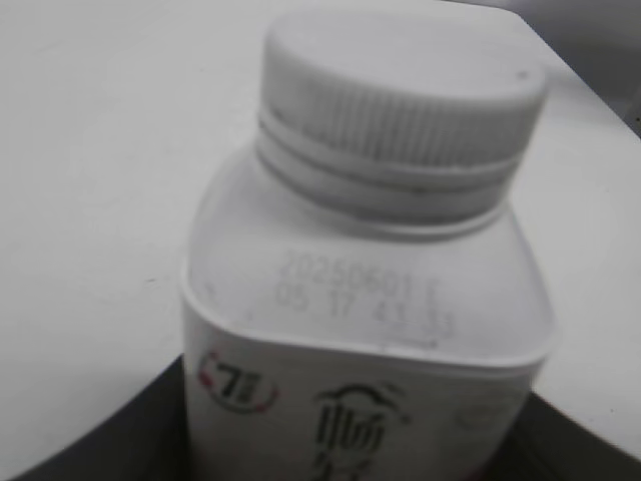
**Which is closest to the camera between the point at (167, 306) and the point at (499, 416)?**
the point at (499, 416)

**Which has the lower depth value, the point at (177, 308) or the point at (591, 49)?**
the point at (177, 308)

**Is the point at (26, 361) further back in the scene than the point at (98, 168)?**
no

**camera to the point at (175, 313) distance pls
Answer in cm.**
17.2 cm

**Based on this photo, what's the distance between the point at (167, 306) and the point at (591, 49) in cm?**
60.4 cm

